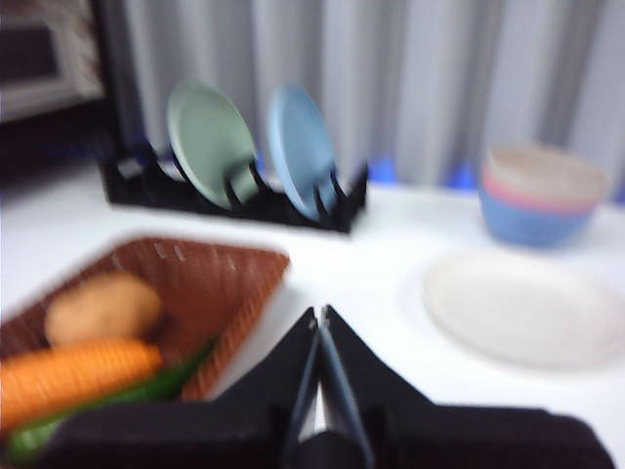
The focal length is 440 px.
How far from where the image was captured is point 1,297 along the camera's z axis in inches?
18.75

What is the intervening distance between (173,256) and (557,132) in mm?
643

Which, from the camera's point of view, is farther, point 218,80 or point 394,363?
point 218,80

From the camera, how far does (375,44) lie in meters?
0.73

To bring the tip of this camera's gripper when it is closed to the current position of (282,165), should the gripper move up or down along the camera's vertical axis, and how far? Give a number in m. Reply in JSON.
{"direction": "up", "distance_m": 0.110}

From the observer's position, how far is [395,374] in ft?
0.30

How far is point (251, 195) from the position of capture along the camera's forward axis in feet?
2.26

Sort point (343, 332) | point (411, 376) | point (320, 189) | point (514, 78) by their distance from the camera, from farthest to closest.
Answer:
1. point (514, 78)
2. point (320, 189)
3. point (411, 376)
4. point (343, 332)

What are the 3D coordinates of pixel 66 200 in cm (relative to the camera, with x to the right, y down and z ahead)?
(-41.1, -5.2, 71.7)

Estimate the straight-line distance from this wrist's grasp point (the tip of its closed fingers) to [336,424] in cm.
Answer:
3.8

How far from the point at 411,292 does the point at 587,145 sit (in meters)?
0.45

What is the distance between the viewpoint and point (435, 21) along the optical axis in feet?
2.23

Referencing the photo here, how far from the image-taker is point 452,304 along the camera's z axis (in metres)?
0.47

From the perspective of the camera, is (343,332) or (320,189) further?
(320,189)

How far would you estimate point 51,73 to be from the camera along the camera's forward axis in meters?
0.73

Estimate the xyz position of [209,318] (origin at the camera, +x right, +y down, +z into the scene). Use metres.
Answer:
(-0.108, 0.083, 0.430)

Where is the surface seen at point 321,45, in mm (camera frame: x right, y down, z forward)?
(2, -321, 754)

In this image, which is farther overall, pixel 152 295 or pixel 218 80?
pixel 218 80

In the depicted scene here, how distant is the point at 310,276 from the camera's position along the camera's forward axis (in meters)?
0.53

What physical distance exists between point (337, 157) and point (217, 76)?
0.834ft

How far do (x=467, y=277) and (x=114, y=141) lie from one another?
2.352 ft

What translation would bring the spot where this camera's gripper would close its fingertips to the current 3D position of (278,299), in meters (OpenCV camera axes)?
(-0.045, 0.047, 0.348)

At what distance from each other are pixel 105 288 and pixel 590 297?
0.47 metres

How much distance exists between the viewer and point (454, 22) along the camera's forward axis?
67.0cm

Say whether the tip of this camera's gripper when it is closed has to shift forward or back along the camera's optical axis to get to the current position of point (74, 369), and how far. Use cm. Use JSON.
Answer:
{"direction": "forward", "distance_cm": 17.5}

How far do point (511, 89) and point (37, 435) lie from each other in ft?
2.43

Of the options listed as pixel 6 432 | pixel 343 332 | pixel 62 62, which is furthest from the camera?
pixel 62 62
